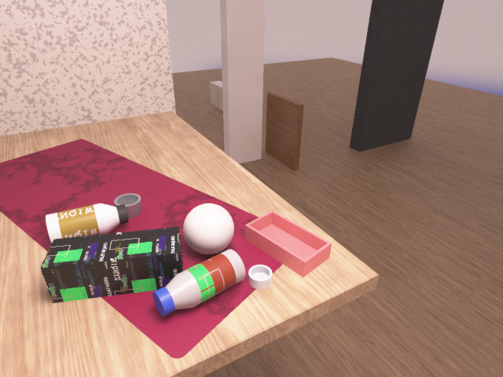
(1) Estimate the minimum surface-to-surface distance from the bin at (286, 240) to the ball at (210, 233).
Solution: 22 millimetres
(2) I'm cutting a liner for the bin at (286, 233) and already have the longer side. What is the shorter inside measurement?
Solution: 52 millimetres
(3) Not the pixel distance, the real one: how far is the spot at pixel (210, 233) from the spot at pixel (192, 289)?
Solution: 88 millimetres
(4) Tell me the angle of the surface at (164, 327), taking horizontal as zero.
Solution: 0°
